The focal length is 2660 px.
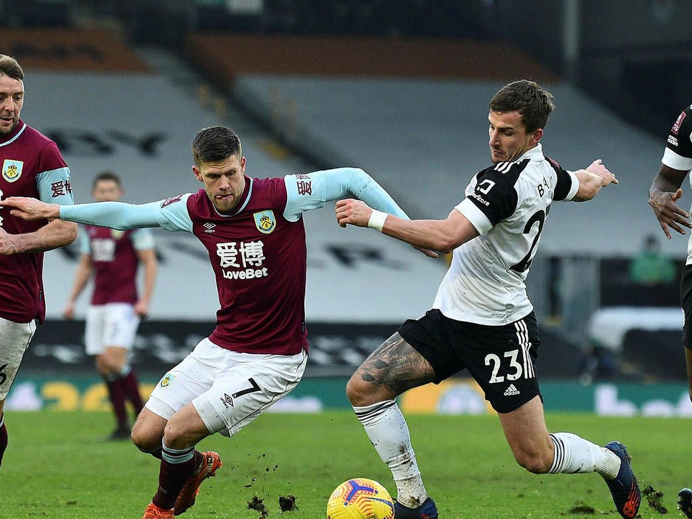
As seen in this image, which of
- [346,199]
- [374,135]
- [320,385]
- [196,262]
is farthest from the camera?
[374,135]

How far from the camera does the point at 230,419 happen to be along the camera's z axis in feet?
42.5

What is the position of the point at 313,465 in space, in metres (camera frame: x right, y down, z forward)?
(-0.25, 1.60, 20.58)

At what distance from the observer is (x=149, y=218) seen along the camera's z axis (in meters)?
12.8

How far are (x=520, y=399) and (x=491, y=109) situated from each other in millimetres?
1396

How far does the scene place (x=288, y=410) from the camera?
33.1 metres

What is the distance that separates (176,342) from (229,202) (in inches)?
912

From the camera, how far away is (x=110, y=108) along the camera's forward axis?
53.4m

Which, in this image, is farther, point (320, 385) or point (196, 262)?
point (196, 262)

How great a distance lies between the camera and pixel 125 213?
12854mm

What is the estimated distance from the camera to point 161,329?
118 ft

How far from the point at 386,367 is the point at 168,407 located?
1.13 meters

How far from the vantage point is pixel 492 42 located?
200 ft

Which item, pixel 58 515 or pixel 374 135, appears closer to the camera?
pixel 58 515

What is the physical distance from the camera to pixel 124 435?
948 inches

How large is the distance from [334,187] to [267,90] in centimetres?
4224

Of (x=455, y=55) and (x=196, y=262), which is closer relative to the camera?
(x=196, y=262)

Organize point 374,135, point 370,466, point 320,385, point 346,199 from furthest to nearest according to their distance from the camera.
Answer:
point 374,135 > point 320,385 > point 370,466 > point 346,199

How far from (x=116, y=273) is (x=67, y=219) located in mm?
11734

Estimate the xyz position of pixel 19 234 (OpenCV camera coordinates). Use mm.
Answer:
(-1652, -125, 13410)

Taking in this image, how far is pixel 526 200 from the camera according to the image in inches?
491

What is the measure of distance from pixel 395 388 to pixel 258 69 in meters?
43.8

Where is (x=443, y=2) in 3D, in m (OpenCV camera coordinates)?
(2.33, -6.14, 63.53)
